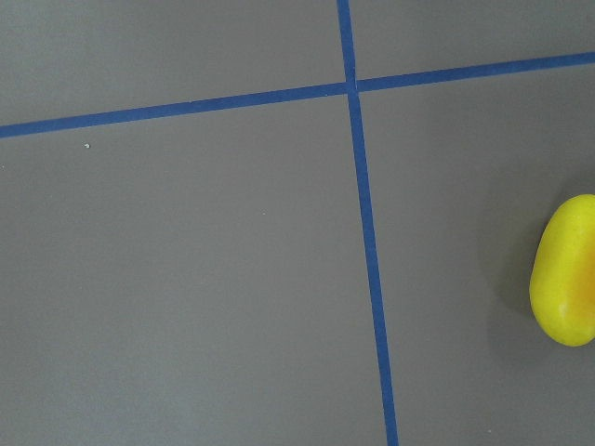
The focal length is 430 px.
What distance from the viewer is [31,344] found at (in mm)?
381

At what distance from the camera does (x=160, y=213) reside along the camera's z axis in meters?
0.374

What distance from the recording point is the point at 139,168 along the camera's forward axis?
37.1 cm

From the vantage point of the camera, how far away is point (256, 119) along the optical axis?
0.369 meters

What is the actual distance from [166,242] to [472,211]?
0.876 feet

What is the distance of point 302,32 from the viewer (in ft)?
1.193

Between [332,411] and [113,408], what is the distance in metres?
0.195

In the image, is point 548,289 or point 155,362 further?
point 155,362

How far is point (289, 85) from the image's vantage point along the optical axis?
36.7 centimetres

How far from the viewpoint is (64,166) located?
371 millimetres

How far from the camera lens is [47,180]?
1.220 feet

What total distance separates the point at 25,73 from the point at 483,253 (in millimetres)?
423

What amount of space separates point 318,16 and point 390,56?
0.070m

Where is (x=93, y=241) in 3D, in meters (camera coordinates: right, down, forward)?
(-0.177, 0.014, 0.375)

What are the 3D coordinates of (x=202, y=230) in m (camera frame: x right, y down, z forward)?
(-0.083, 0.005, 0.375)

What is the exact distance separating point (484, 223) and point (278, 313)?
0.196 m

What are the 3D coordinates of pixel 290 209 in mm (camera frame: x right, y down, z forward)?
(-6, -13, 374)

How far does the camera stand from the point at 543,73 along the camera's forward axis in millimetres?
366

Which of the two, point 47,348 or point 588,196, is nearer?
point 588,196

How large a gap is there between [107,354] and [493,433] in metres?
0.351
